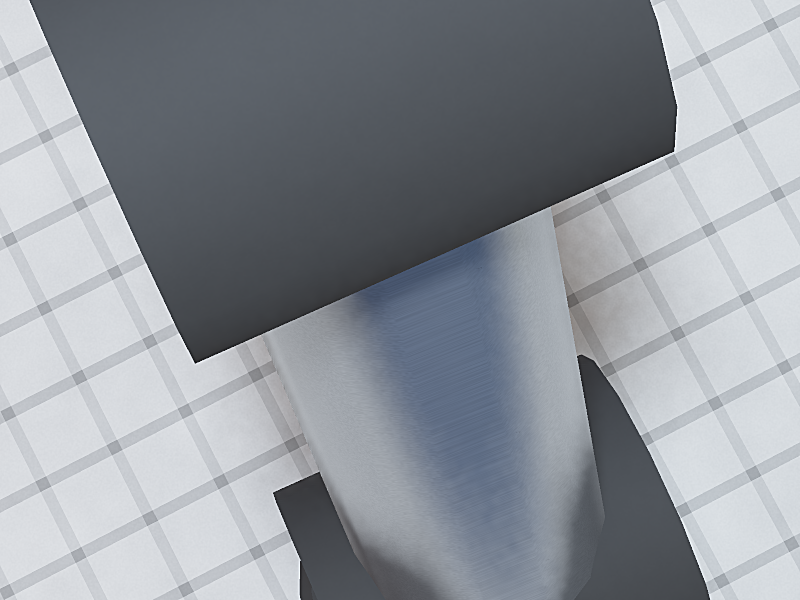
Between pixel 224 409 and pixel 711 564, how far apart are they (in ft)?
0.56

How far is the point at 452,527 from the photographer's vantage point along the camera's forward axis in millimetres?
551

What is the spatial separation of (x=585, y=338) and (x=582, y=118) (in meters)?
0.40

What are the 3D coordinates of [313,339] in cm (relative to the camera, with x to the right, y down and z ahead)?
(-1.7, 0.8, 47.5)

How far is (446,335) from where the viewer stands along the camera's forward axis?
0.47 meters

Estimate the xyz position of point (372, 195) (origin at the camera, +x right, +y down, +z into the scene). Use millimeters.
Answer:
(-5, -18, 404)

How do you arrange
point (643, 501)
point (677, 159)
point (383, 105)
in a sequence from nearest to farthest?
point (383, 105) → point (643, 501) → point (677, 159)

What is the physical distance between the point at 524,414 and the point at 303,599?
259 mm

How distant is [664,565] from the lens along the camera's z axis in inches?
24.55

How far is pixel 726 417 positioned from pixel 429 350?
1.134 ft

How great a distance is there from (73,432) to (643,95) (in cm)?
42.6

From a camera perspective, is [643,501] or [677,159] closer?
[643,501]

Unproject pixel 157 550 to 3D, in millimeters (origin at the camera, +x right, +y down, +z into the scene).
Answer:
(-80, 83, 795)

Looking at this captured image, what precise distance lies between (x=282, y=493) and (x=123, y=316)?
17.0 centimetres

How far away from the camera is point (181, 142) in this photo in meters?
0.39

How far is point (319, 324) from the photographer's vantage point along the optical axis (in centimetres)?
46.5

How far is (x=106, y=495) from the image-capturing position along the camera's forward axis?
0.80 m

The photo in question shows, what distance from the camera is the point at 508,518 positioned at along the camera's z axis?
55.5 centimetres

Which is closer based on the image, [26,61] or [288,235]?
[288,235]

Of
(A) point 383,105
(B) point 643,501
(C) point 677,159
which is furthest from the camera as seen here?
(C) point 677,159

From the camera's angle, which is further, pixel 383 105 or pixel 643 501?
pixel 643 501

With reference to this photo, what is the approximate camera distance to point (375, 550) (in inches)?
22.92

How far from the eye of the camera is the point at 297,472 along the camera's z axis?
0.80 metres
